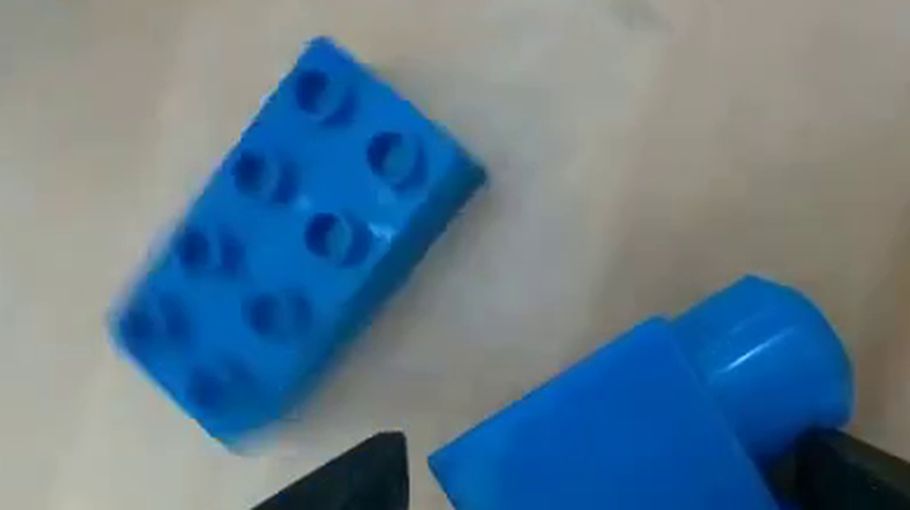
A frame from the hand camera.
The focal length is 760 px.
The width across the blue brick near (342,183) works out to 34mm.
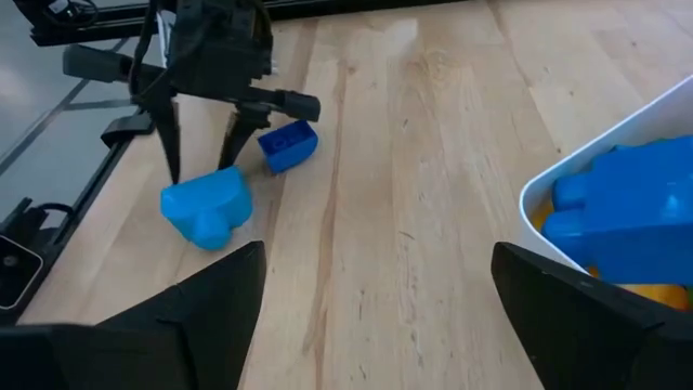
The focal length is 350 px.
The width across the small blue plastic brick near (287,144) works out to 48mm.
